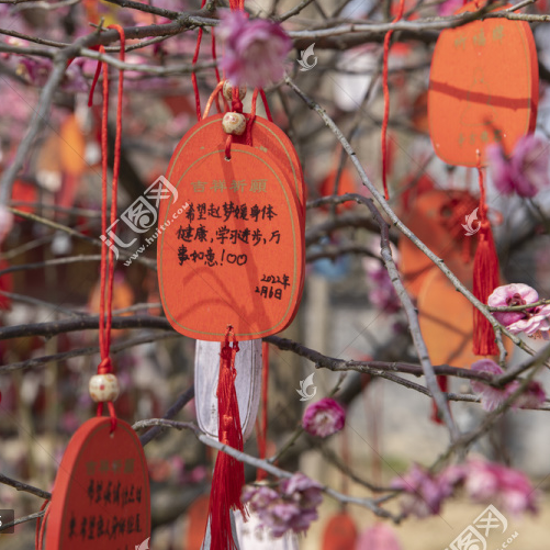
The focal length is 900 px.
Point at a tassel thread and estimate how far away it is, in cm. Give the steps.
Pixel: (484, 279)
Opposite edges: (482, 169), (484, 354)
Apparent size = √((484 − 482)² + (354 − 169)²) = 185 px
Actual size ≈ 10.0 cm
Distance = focal length × actual size ÷ apparent size = 900 × 10.0 ÷ 185 = 48.6 cm
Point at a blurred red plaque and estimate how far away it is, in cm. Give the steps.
Pixel: (481, 88)
Opposite edges: (461, 165), (498, 20)
Apparent size = √((498 − 461)² + (165 − 20)²) = 150 px
Actual size ≈ 8.0 cm
Distance = focal length × actual size ÷ apparent size = 900 × 8.0 ÷ 150 = 48.0 cm
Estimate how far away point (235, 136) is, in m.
0.42
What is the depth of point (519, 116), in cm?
46.3
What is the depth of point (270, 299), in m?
0.41
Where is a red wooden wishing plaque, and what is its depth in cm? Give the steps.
Pixel: (231, 242)
Opposite edges: (220, 130), (237, 338)
Apparent size = √((237 − 220)² + (338 − 130)²) = 209 px
Actual size ≈ 9.8 cm
Distance = focal length × actual size ÷ apparent size = 900 × 9.8 ÷ 209 = 42.2 cm
